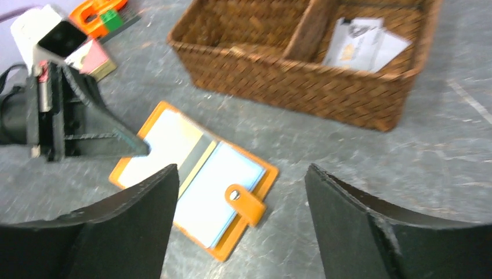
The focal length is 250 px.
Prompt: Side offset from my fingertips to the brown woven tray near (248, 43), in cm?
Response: 0.7 cm right

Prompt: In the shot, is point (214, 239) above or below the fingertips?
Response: below

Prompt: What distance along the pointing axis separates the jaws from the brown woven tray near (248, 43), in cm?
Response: approximately 25.5 cm

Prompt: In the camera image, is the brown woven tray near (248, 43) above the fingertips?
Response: yes

